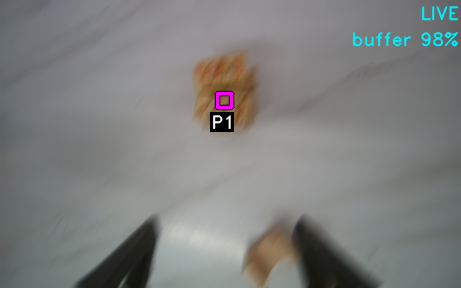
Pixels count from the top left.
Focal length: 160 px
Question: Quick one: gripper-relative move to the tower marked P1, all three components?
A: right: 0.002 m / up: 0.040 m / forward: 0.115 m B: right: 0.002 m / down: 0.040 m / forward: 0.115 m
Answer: A

